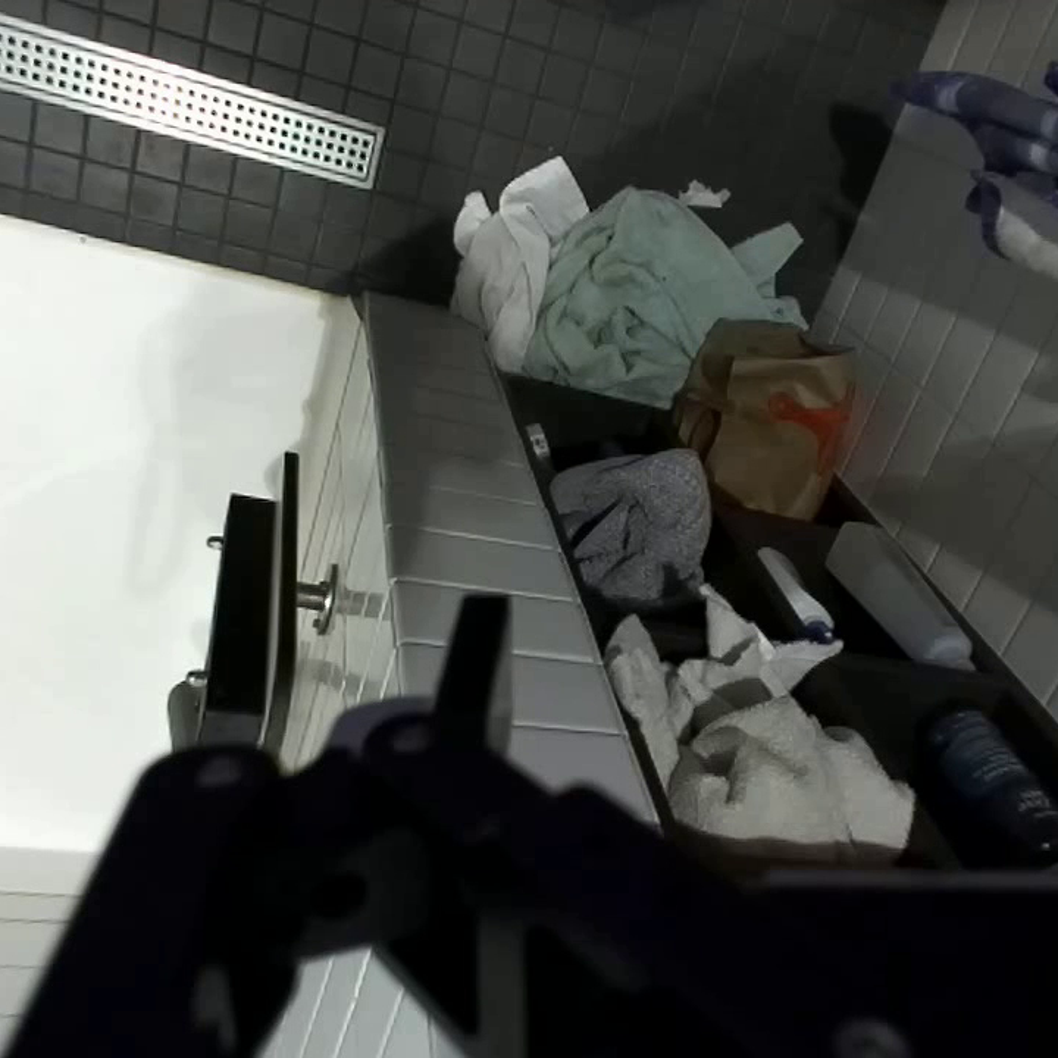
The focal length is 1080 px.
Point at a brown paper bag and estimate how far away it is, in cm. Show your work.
Location: (764, 398)
Edge pixels: (726, 494), (805, 336)
Size in pixels = sqrt((805 - 726)**2 + (494 - 336)**2) = 177 px
Actual size ~ 20.9 cm
Depth = focal length * actual size / size in pixels = 1080 * 20.9 / 177 = 127.5 cm
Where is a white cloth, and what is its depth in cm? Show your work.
Location: (504, 240)
Edge pixels: (475, 323), (545, 162)
Size in pixels = sqrt((545 - 475)**2 + (323 - 162)**2) = 176 px
Actual size ~ 21.1 cm
Depth = focal length * actual size / size in pixels = 1080 * 21.1 / 176 = 129.5 cm
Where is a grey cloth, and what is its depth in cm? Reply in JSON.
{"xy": [635, 497], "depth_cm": 104.4}
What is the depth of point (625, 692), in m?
0.757
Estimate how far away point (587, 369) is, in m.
1.334
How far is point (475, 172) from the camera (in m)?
1.302
